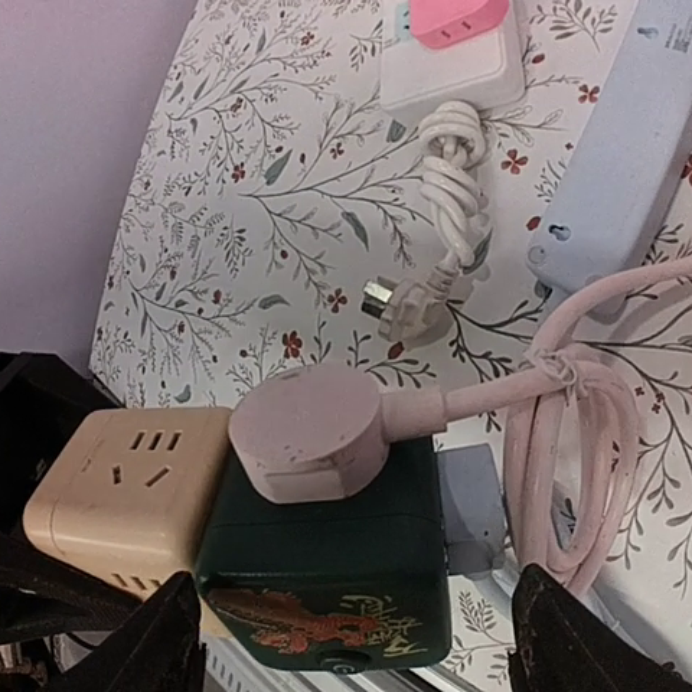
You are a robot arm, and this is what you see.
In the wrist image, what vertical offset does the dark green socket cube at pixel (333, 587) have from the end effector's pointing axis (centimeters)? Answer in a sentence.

Looking through the wrist camera, the vertical separation between the gripper's forward line and the dark green socket cube at pixel (333, 587) is 0.3 centimeters up.

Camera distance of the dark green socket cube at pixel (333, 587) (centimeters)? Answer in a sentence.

Seen from the camera, the dark green socket cube at pixel (333, 587) lies at a depth of 9.2 centimeters.

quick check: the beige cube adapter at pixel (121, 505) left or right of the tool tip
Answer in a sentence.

For alignment with the beige cube adapter at pixel (121, 505), the direction of travel is left.

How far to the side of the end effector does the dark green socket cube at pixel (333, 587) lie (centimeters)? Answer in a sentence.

Measured sideways from the fingers, the position of the dark green socket cube at pixel (333, 587) is 0.4 centimeters left.

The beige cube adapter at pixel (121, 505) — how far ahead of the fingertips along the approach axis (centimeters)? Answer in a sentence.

The along-axis distance from the fingertips to the beige cube adapter at pixel (121, 505) works out to 2.3 centimeters.

